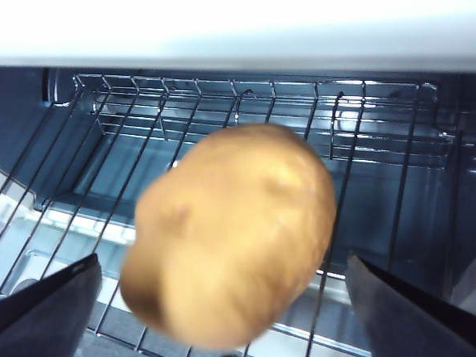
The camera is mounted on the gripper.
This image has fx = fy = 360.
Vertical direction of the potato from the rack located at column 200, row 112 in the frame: down
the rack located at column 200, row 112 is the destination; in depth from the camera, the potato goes farther
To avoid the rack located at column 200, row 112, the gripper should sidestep right.
